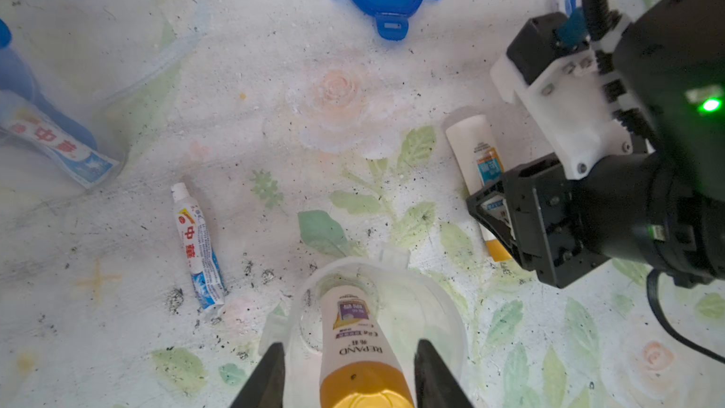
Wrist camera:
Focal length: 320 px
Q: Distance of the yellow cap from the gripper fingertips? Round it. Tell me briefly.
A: Measured at the fingertips, my distance to the yellow cap is 5 cm.
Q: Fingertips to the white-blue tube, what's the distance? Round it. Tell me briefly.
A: Straight-line range from the fingertips to the white-blue tube: 19 cm.
